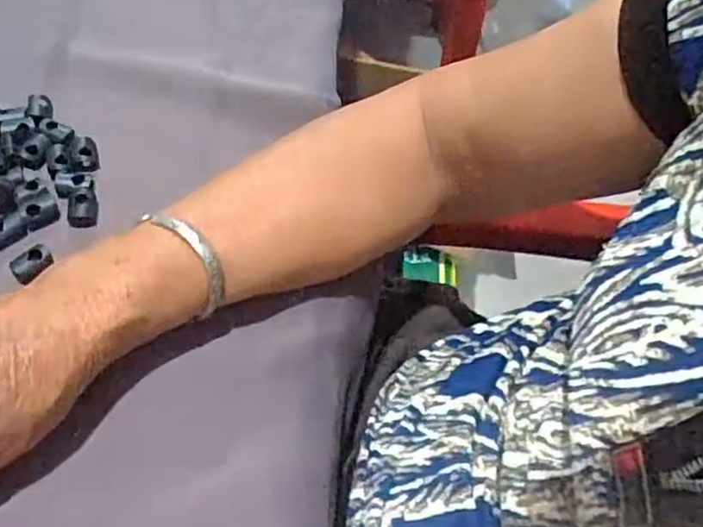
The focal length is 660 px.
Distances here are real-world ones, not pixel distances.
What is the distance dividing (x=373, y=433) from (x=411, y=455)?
0.114 ft

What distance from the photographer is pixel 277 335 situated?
1.088 feet

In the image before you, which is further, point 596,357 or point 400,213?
point 400,213

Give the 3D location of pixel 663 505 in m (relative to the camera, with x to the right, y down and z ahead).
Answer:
(0.088, 0.069, 0.221)

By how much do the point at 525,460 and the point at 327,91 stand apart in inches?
9.95

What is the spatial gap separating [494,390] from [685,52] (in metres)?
0.160

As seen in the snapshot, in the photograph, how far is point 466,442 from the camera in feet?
1.014

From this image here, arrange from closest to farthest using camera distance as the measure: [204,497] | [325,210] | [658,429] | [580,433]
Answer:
[658,429] → [580,433] → [204,497] → [325,210]

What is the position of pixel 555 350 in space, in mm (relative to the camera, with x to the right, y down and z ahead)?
(85, 35, 310)

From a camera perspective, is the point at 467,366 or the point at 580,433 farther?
the point at 467,366

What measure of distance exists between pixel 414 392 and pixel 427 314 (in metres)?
0.105

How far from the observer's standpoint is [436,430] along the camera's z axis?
326mm

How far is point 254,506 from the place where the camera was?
0.966ft

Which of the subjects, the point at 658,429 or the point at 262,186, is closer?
the point at 658,429

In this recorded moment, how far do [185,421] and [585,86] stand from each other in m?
0.242

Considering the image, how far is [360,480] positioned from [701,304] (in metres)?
0.170

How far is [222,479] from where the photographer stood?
29.6 centimetres

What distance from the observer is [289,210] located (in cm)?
31.7

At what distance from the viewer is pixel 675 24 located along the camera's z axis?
259mm

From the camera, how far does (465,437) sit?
311 millimetres

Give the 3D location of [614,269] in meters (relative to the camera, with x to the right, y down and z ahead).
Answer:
(0.099, 0.001, 0.278)

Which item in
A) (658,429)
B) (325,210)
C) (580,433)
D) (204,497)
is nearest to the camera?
(658,429)

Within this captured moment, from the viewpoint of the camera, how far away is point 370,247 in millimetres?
342
